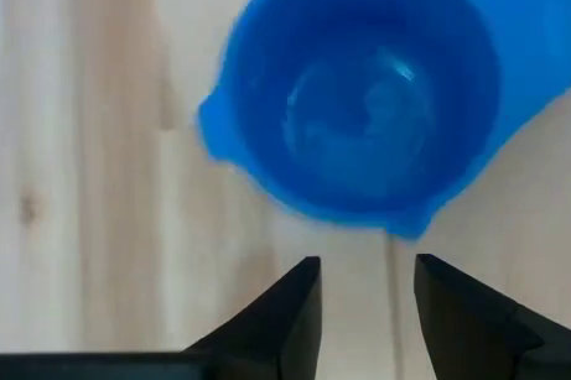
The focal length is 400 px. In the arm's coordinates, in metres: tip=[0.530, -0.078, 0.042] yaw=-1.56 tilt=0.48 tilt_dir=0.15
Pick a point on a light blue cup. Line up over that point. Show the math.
Light blue cup: at (392, 71)
Spot straight below the gripper: (366, 267)
Gap right in the picture ≈ 0.011 m
Gap up in the picture ≈ 0.076 m
Picture right, in the arm's axes = (cos(yaw), sin(yaw)) = (cos(-1.56), sin(-1.56)) = (0.011, -1.000)
Picture up, in the arm's axes = (-sin(yaw), cos(yaw)) = (1.000, 0.011)
Move = gap right × picture right + gap up × picture up = 0.011 × (0.011, -1.000) + 0.076 × (1.000, 0.011) = (0.076, -0.010) m
Goal = tip + move = (0.530, -0.078) + (0.076, -0.010) = (0.606, -0.088) m
Distance to move = √(0.076² + (-0.010)²) = 0.077 m
Already lined up (within 0.02 m)? 0.077 ≥ 0.02, so no
